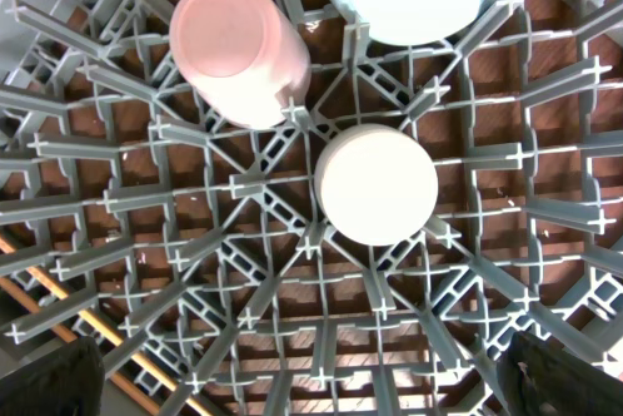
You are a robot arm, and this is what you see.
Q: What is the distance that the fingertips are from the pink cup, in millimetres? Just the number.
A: 151
